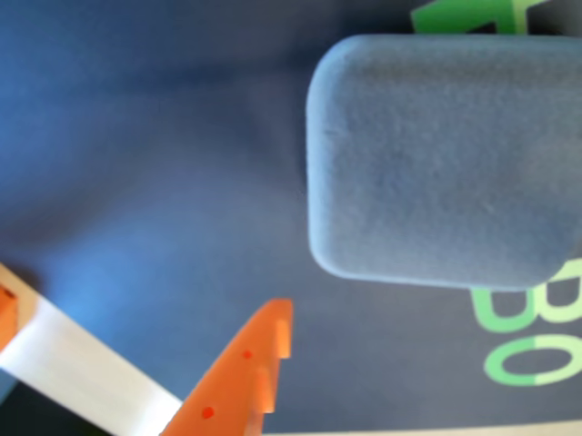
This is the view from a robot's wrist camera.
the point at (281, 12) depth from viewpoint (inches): 2.9
